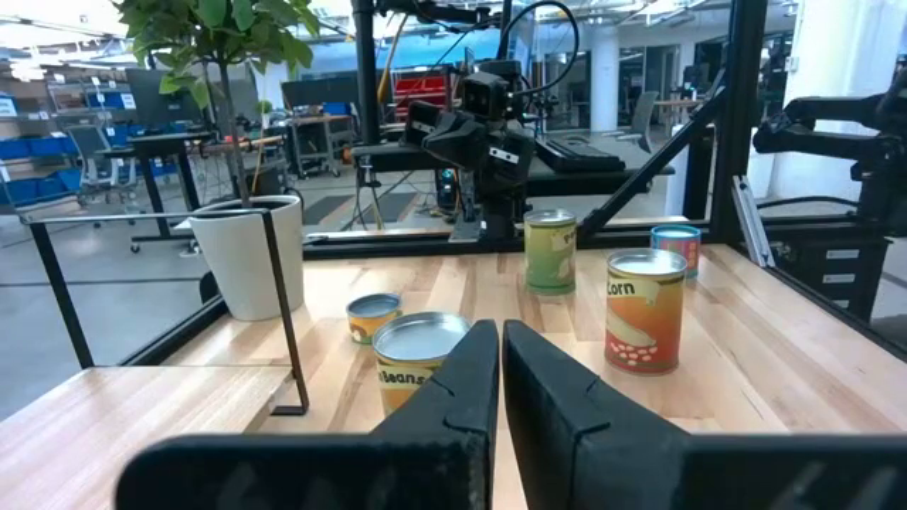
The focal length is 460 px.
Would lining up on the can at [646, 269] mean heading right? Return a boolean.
True
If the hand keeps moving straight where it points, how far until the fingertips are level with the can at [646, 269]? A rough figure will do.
About 11 inches.
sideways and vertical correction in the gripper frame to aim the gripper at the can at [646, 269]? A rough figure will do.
Right: 6 inches, then down: 3 inches.
